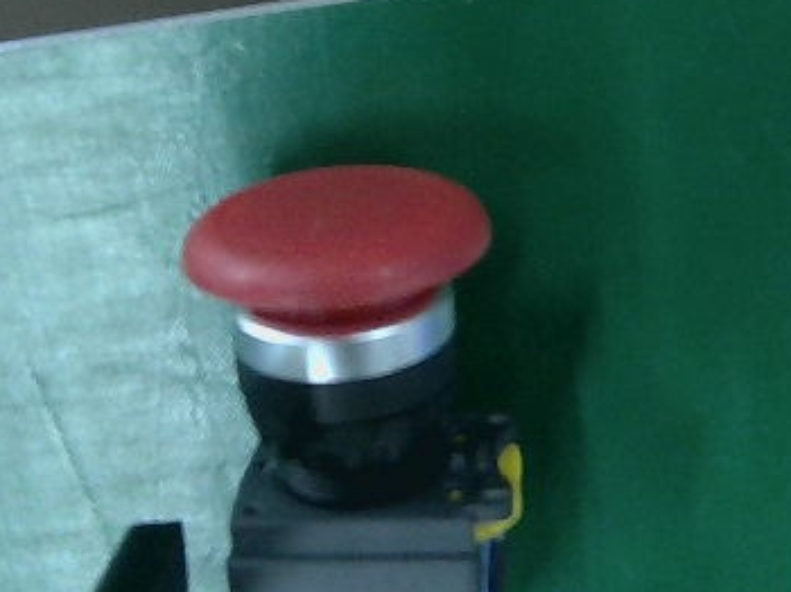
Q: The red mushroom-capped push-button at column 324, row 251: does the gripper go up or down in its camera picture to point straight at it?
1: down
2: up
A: 2: up
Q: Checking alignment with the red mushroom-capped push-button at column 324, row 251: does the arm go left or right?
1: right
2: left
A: 2: left
